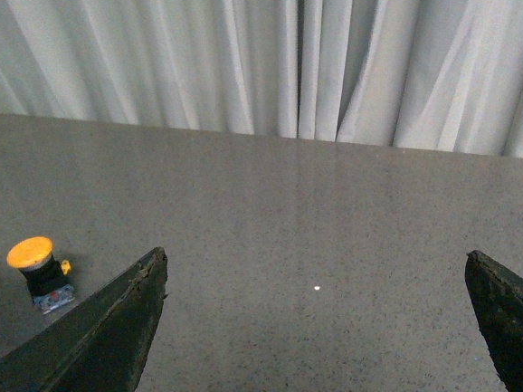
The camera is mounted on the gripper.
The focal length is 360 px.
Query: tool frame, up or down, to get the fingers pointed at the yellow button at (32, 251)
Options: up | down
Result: down
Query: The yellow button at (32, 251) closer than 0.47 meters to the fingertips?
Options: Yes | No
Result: Yes
